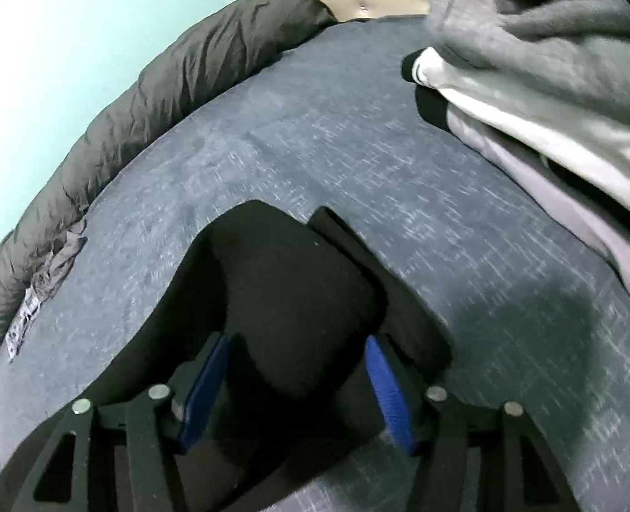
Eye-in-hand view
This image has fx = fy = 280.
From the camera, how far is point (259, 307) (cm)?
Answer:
13.3cm
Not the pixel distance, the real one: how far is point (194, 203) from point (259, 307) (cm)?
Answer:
23.3cm
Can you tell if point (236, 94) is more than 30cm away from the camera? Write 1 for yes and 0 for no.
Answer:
1
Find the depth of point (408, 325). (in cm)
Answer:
12.3cm
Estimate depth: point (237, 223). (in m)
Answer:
0.163m
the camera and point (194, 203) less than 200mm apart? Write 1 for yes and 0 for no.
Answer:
0
